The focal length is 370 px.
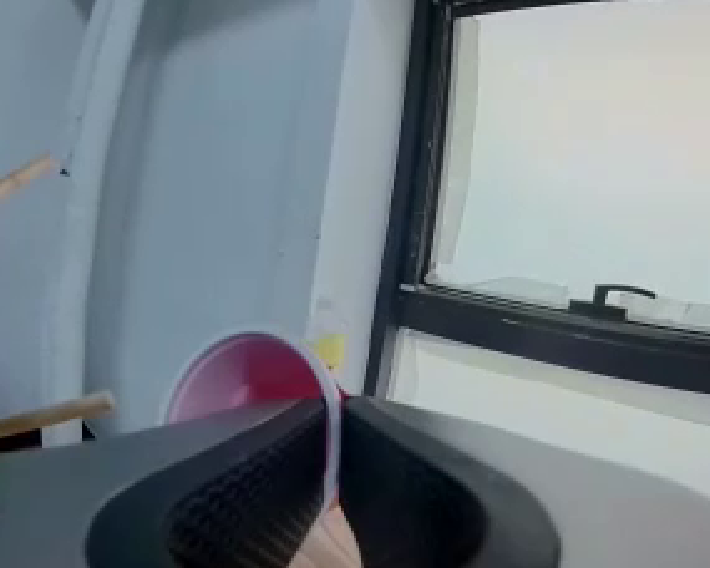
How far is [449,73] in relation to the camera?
81.9 cm

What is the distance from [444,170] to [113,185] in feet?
3.506

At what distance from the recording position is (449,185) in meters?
0.880

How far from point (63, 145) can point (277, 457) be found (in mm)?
1188

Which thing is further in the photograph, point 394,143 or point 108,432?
point 108,432

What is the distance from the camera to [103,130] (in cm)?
80.1

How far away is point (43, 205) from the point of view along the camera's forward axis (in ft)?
3.530

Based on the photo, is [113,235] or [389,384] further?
[113,235]

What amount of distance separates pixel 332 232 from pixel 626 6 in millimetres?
832

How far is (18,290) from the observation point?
42.04 inches

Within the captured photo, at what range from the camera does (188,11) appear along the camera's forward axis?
0.900 meters

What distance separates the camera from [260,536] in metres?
0.081

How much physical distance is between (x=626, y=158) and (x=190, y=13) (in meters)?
1.240

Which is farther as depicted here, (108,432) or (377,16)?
(108,432)

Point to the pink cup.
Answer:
(242,379)

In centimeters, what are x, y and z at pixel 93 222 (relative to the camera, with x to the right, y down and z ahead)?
(-69.5, -14.0, 86.3)

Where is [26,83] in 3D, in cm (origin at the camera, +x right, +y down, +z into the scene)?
(-113.5, -64.0, 90.3)

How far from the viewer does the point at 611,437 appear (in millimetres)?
705
